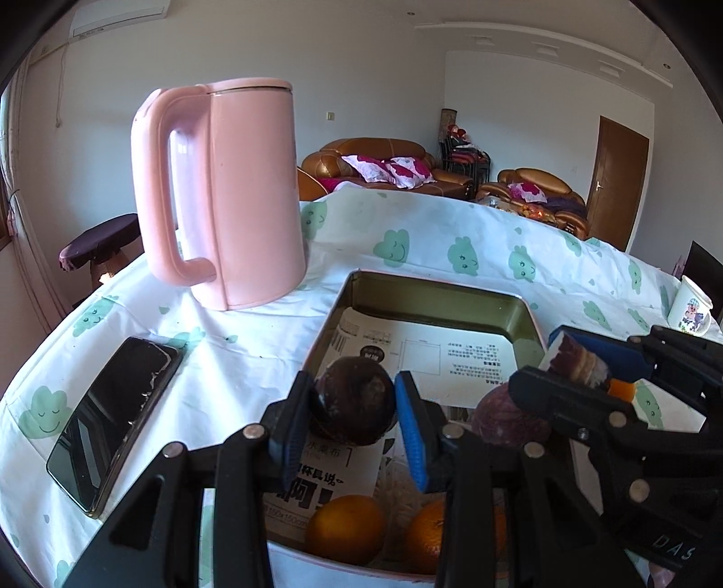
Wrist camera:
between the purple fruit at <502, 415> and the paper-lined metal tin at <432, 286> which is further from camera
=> the paper-lined metal tin
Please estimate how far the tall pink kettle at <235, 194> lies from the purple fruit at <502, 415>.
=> 9.5 inches
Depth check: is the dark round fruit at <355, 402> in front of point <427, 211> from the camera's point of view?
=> yes
